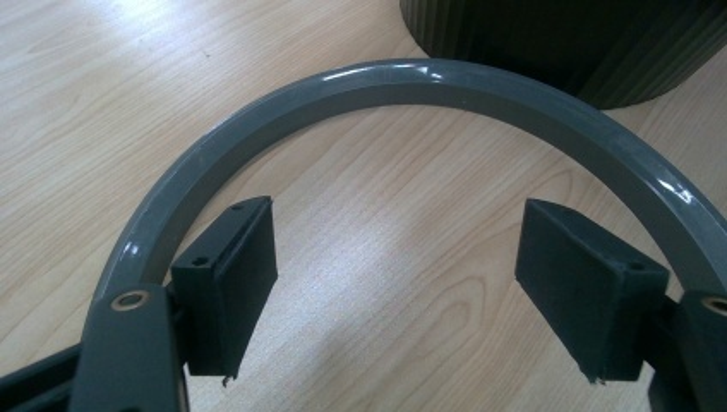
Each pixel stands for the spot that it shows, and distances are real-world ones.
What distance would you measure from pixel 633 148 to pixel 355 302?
148 millimetres

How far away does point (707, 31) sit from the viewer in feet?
0.544

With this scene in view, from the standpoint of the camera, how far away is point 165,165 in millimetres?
196

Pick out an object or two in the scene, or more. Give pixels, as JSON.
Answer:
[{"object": "ring", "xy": [412, 81]}]

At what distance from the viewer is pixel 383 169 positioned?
0.627 ft

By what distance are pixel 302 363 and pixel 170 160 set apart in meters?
0.127

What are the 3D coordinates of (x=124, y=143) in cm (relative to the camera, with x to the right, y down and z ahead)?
(-13.0, -3.4, 20.3)

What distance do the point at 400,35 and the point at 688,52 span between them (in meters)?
0.150

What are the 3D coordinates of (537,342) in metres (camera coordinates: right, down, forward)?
(0.072, 0.056, 0.150)

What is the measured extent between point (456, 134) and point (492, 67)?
40 millimetres

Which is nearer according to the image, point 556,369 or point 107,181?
point 556,369

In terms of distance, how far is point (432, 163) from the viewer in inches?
7.56

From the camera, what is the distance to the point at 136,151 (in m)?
0.200

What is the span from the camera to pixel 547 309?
0.296 feet

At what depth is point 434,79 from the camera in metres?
0.200

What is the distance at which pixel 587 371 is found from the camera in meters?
0.077

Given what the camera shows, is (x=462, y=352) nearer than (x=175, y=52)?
Yes

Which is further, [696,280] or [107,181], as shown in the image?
[107,181]
